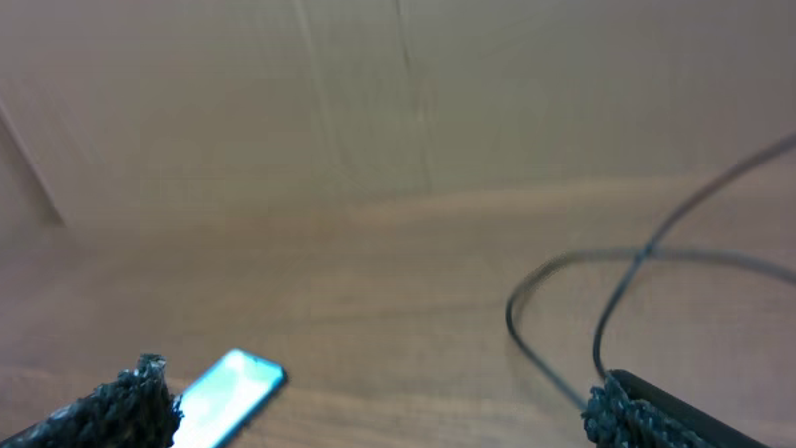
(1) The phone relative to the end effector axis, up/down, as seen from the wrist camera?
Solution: Down: 7.7 inches
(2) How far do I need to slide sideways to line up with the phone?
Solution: Left: 5.3 inches
